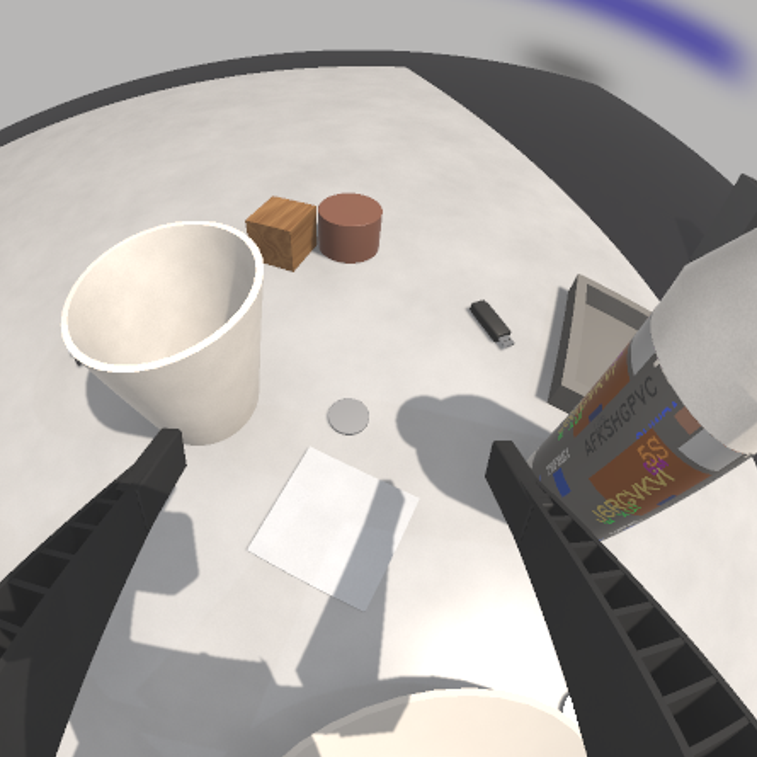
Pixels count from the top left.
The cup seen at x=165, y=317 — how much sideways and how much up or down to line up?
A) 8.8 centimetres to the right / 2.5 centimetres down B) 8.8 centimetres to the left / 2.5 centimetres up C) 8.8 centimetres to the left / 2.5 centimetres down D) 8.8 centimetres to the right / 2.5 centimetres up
B)
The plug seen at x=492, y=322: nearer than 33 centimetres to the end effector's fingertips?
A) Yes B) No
A)
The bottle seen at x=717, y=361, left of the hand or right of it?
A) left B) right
B)
